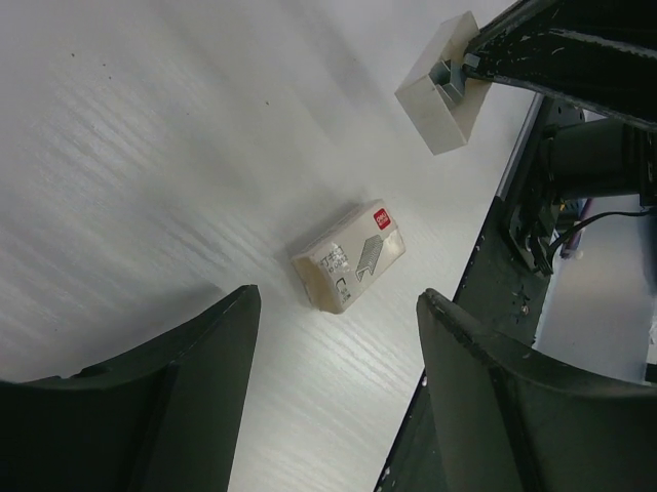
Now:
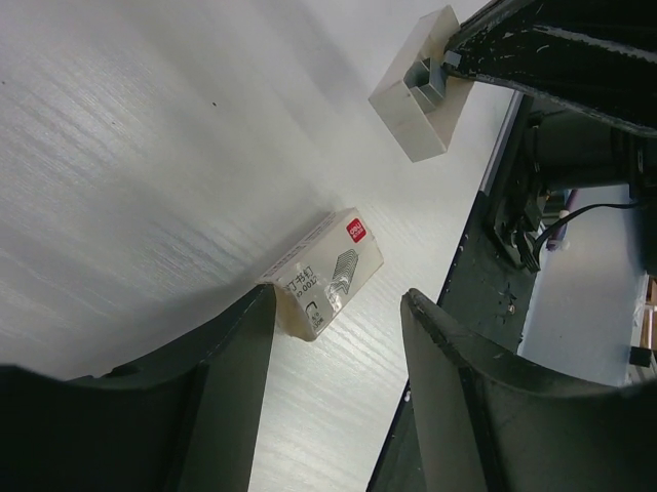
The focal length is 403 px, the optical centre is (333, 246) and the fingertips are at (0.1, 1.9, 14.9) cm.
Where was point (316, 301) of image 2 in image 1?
[345, 278]
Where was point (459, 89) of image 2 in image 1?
[477, 90]
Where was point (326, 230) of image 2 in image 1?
[356, 216]
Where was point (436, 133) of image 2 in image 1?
[458, 126]
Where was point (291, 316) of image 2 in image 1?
[321, 290]
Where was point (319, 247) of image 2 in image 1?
[349, 230]
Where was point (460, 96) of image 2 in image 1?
[478, 97]
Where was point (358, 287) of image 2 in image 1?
[382, 270]
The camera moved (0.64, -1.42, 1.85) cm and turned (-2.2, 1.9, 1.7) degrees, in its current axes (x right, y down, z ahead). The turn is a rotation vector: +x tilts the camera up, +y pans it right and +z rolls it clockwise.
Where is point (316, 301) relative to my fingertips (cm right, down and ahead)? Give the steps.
Match in image 1: (345, 278)
Lens distortion: small
With the camera's turn undone = (345, 278) rotated by (2.2, -1.9, -1.7) degrees = (332, 262)
Parallax in y = 262 - 301 = -39 px
Pixels from centre = 262 - 246 = 16 px
Depth = (focal length * move down - pixels from centre * move ahead) / parallax = (403 * (-1.42) - 16 * 1.85) / (-39) = (-572.26 - 29.6) / (-39) = -601.86 / (-39) = 15.4 cm
Right of the camera = (x - centre x) * depth / focal length = (316 - 333) * 15.4 / 403 = -0.6 cm
Down from the camera = (y - centre y) * depth / focal length = (301 - 246) * 15.4 / 403 = 2.1 cm
From the fingertips = (right, down, depth) - fingertips = (-0.6, 2.1, 15.4) - (0.1, 1.9, 14.9) = (-0.7, 0.2, 0.5) cm
Is that point where the fingertips would close? yes
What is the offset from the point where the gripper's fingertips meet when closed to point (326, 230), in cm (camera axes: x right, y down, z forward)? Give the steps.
Match in image 1: (356, 216)
Lens distortion: small
With the camera's turn undone = (356, 216) rotated by (2.2, -1.9, -1.7) degrees = (342, 200)
Parallax in y = 200 - 230 = -30 px
Pixels from centre = 200 - 246 = -46 px
Depth = (focal length * move down - pixels from centre * move ahead) / parallax = (403 * (-1.42) - (-46) * 1.85) / (-30) = (-572.26 - (-85.1)) / (-30) = -487.16 / (-30) = 16.2 cm
Right of the camera = (x - centre x) * depth / focal length = (326 - 333) * 16.2 / 403 = -0.3 cm
Down from the camera = (y - centre y) * depth / focal length = (230 - 246) * 16.2 / 403 = -0.6 cm
From the fingertips = (right, down, depth) - fingertips = (-0.3, -0.6, 16.2) - (0.1, 1.9, 14.9) = (-0.4, -2.5, 1.3) cm
Is that point where the fingertips would close? no
